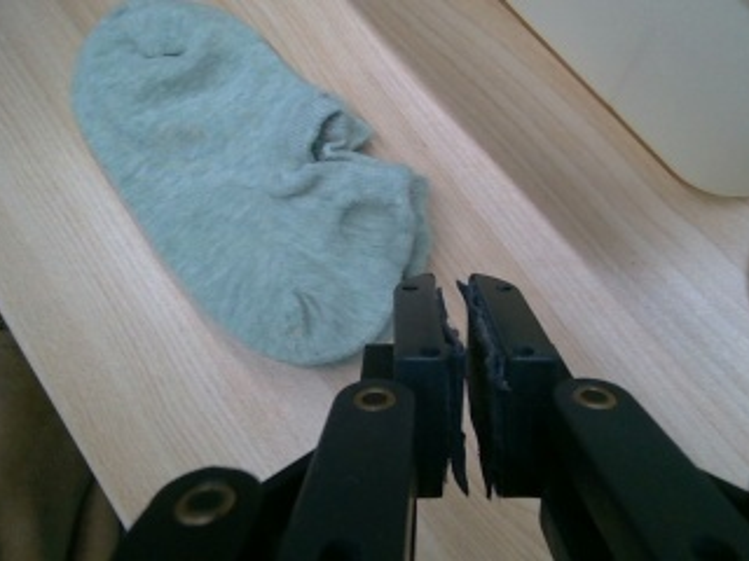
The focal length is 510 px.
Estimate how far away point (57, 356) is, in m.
0.182
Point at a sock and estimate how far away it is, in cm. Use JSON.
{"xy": [284, 218], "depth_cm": 17.4}
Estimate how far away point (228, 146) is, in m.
0.183
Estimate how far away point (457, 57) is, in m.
0.190
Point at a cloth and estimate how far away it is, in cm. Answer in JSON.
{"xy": [10, 503], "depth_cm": 18.9}
